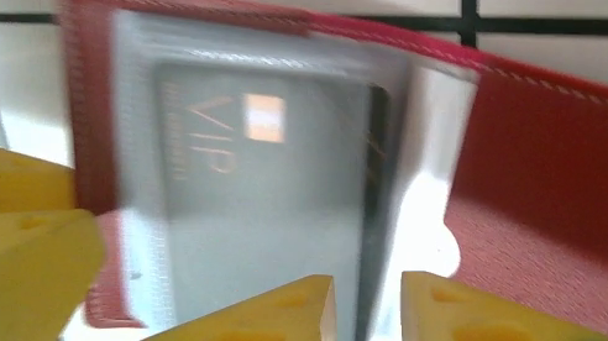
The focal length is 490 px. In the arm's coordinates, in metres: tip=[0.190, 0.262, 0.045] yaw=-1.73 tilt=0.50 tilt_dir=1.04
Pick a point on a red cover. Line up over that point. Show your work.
Red cover: pixel (599, 206)
Where the gripper would land: (431, 215)
Gap right in the picture ≈ 0.038 m
Gap up in the picture ≈ 0.011 m
Picture right, in the arm's axes = (cos(yaw), sin(yaw)) = (cos(-1.73), sin(-1.73)) = (-0.159, -0.987)
Picture up, in the arm's axes = (-sin(yaw), cos(yaw)) = (0.987, -0.159)
Move = gap right · picture right + gap up · picture up = 0.038 · (-0.159, -0.987) + 0.011 · (0.987, -0.159) = (0.005, -0.039) m
Goal = tip + move = (0.190, 0.262) + (0.005, -0.039) = (0.195, 0.223) m
Length of the move = √(0.005² + (-0.039)²) = 0.039 m
Already lined up (within 0.02 m)? 0.039 ≥ 0.02, so no
